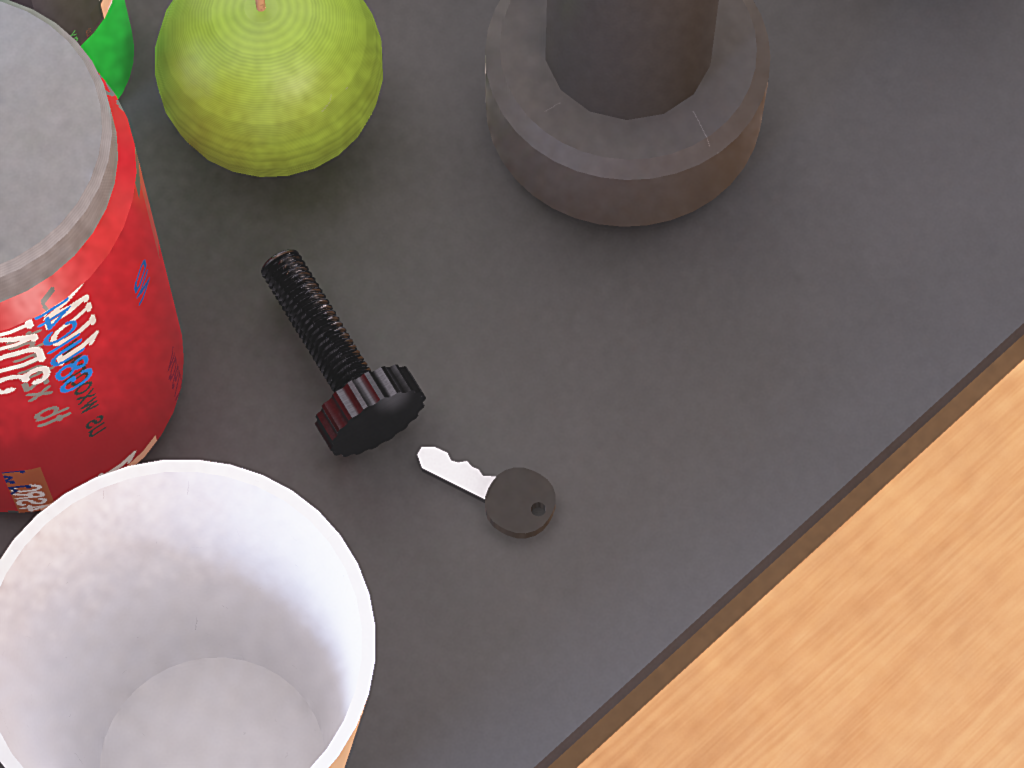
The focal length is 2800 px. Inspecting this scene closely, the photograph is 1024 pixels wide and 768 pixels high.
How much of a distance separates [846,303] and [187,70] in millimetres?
189

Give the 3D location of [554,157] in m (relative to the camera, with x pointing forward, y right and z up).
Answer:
(0.749, 0.011, 0.061)

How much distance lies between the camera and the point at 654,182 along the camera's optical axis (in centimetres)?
75.0

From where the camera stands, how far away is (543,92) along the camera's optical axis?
2.472 feet

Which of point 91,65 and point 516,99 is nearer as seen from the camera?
point 91,65

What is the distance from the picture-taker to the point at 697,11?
0.713 meters

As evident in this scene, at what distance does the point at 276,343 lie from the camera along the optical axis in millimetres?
761

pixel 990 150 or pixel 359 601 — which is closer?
pixel 359 601

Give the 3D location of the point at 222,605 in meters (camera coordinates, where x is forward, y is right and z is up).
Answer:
(0.696, -0.072, -0.055)

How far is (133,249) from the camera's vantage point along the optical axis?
2.176 ft

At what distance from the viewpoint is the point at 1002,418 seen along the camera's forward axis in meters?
1.419

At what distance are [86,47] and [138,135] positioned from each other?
1.53 inches

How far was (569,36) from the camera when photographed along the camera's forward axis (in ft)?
2.381

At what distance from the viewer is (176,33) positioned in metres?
0.745

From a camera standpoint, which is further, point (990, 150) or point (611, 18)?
point (990, 150)

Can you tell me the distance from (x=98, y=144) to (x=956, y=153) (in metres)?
0.266

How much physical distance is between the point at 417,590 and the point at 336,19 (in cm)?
15.3
